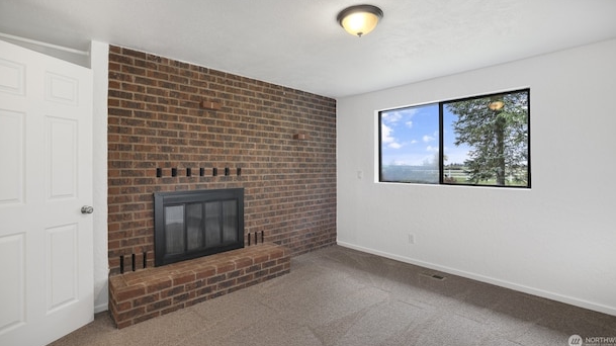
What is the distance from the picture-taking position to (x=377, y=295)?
3.03m

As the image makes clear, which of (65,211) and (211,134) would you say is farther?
(211,134)

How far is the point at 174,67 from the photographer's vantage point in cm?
319

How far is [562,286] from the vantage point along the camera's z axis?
285 centimetres

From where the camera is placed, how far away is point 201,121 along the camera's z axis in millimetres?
3418

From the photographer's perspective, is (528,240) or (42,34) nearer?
(42,34)

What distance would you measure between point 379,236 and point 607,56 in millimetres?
3074

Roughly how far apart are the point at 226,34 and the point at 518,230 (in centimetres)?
344

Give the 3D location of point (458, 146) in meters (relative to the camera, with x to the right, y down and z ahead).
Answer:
(1.87, -0.33, 3.73)

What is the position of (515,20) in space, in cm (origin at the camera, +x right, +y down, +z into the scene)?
(156, -115, 227)

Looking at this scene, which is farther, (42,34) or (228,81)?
(228,81)

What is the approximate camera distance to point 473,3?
205 centimetres

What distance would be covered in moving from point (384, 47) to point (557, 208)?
2274 millimetres

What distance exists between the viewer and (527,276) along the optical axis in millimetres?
3071

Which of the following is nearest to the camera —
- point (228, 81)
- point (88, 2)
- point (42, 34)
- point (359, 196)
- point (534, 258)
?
point (88, 2)

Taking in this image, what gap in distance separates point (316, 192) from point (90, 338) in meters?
3.12

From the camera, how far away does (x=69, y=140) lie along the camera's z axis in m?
2.42

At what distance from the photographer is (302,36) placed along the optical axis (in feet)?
8.55

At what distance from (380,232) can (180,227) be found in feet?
8.84

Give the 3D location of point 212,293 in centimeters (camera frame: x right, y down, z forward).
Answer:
(-93, 119, 297)

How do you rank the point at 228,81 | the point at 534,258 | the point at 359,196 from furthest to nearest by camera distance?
the point at 359,196, the point at 228,81, the point at 534,258

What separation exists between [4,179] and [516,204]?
4.36 meters

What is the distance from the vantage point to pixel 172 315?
2654 millimetres
